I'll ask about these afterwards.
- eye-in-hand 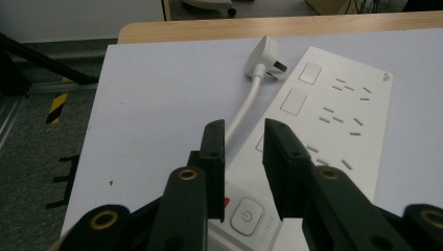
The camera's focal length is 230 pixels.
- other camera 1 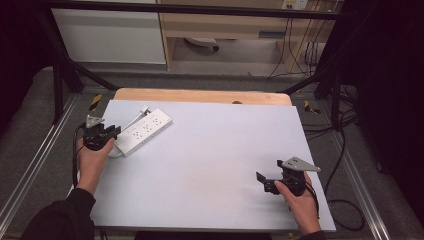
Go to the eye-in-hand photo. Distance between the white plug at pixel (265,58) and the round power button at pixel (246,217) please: about 15cm
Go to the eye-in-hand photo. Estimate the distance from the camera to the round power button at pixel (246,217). about 12cm
